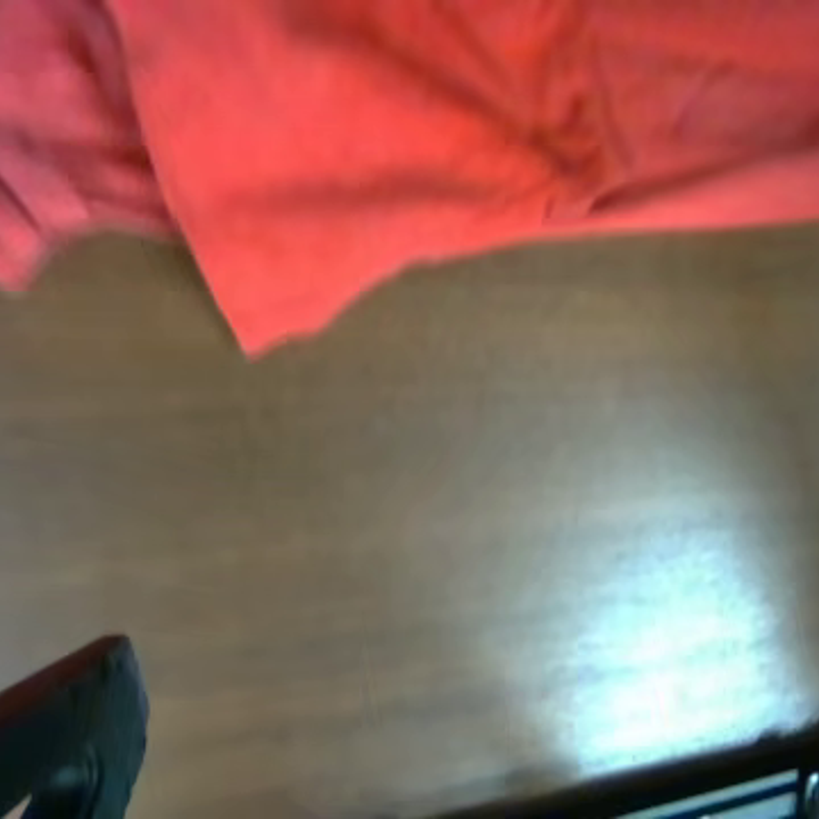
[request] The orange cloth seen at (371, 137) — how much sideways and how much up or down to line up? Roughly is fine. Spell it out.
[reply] five centimetres left, four centimetres up
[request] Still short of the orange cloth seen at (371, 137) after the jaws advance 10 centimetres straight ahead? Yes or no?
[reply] yes
